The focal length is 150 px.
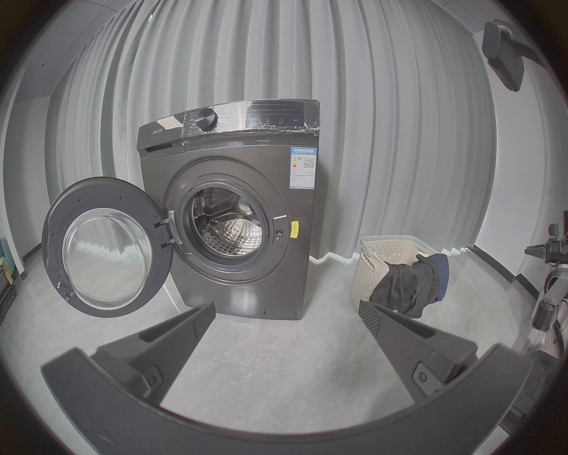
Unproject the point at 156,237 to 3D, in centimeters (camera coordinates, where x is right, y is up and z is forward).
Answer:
(-42.5, -3.5, 42.7)

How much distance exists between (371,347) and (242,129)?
0.934 metres

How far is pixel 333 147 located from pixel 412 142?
23.81 inches

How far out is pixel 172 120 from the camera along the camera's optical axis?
1.113 ft

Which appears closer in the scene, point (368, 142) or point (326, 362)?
point (326, 362)

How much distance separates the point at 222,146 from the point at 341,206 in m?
0.878

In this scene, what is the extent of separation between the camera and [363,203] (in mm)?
936

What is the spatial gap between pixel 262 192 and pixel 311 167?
153 millimetres

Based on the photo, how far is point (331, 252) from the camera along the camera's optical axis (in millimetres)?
1184

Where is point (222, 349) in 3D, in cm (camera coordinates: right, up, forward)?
(-25.5, -51.4, 51.7)

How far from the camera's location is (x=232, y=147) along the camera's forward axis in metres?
0.372

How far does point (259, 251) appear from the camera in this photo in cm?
50.5

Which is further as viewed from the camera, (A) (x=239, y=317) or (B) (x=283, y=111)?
(A) (x=239, y=317)

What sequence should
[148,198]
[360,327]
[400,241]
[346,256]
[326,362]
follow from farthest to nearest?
[346,256] → [400,241] → [360,327] → [326,362] → [148,198]

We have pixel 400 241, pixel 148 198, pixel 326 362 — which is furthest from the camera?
pixel 400 241

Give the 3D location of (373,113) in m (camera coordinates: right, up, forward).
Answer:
(0.538, 0.683, 0.705)

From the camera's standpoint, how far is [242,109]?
33.3cm

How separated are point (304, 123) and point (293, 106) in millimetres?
55

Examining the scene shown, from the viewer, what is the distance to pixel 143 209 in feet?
1.223

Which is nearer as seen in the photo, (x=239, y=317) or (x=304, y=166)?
(x=304, y=166)

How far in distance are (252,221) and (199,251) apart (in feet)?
1.045

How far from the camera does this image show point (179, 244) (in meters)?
0.524

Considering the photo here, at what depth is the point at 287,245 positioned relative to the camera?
490mm
